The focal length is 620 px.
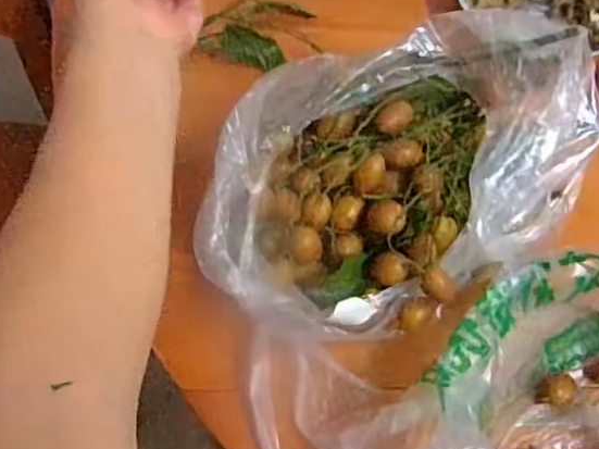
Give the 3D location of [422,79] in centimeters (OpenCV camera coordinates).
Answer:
(8.2, -9.4, 41.5)

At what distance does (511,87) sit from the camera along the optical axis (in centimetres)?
39.2

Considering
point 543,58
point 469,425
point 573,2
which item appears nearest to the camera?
point 469,425

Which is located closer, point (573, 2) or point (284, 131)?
point (284, 131)

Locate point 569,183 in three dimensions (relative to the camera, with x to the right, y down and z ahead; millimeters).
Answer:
(189, -28, 426)

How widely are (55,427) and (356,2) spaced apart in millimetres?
541

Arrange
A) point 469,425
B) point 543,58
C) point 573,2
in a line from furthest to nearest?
point 573,2 > point 543,58 > point 469,425

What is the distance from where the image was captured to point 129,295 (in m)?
0.31

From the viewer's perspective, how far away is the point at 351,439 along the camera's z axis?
0.38 metres

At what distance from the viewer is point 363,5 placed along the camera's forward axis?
66.1cm

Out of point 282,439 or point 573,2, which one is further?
point 573,2

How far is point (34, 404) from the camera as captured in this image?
25.4 cm

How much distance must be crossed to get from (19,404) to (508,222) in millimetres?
303

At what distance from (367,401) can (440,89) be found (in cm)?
21.5

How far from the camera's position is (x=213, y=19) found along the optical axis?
56.8 centimetres

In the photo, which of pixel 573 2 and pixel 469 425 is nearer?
pixel 469 425

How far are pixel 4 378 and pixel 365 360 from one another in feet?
0.80

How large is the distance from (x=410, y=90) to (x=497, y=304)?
151mm

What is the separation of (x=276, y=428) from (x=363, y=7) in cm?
44.8

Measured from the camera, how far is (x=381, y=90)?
41.5 cm

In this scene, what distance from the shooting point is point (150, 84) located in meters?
0.36

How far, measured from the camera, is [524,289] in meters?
0.40

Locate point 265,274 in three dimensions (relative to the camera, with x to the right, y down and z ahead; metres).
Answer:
(-0.021, 0.034, 0.408)
